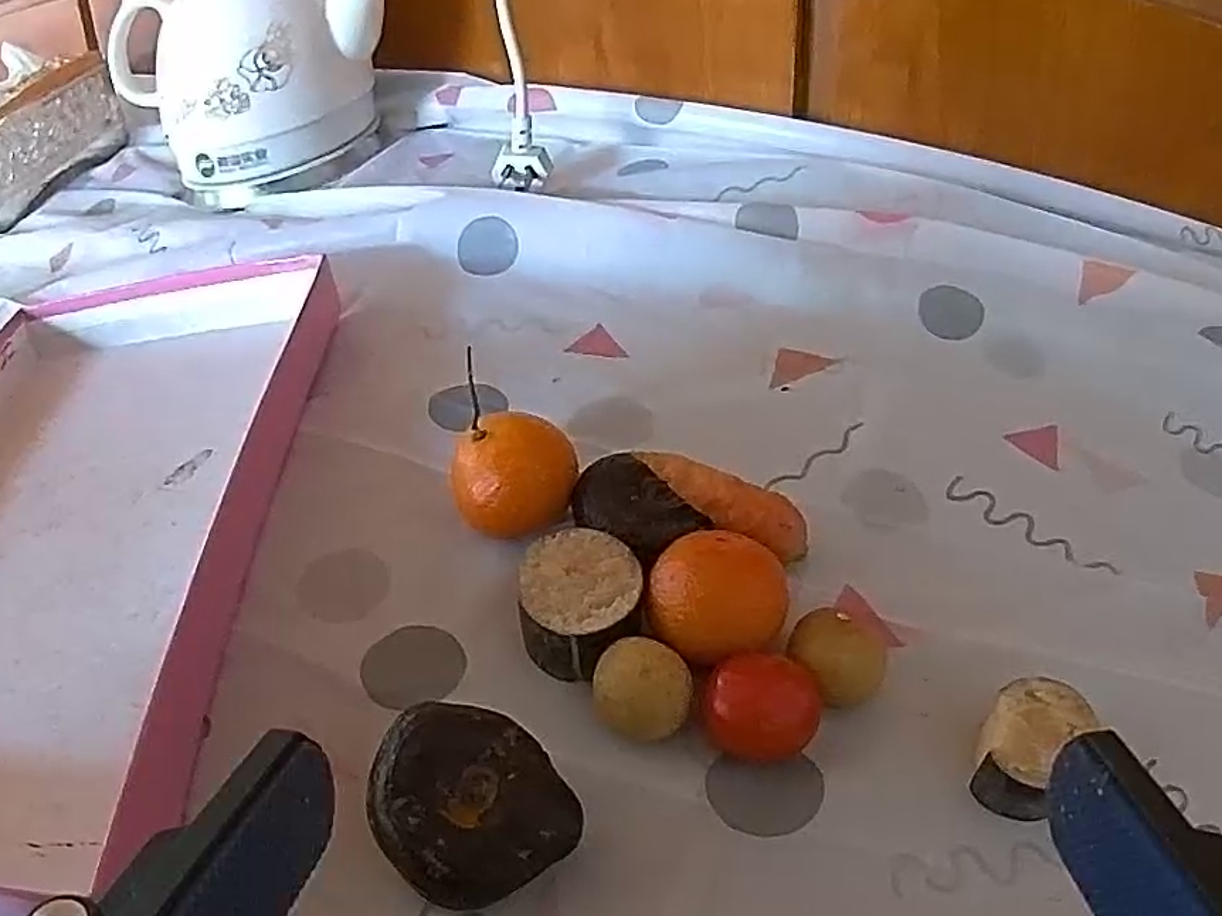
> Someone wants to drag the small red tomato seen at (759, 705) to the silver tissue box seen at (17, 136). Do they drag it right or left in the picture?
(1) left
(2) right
1
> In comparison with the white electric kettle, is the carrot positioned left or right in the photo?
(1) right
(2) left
1
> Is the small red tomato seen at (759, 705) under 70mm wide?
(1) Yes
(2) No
1
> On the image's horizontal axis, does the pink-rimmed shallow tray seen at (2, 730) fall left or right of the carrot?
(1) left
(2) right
1
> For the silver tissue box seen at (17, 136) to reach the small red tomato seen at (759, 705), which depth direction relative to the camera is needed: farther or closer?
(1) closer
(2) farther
1
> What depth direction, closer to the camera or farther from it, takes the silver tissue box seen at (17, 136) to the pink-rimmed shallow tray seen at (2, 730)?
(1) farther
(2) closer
2
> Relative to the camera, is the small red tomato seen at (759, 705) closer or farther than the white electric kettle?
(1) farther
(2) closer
2
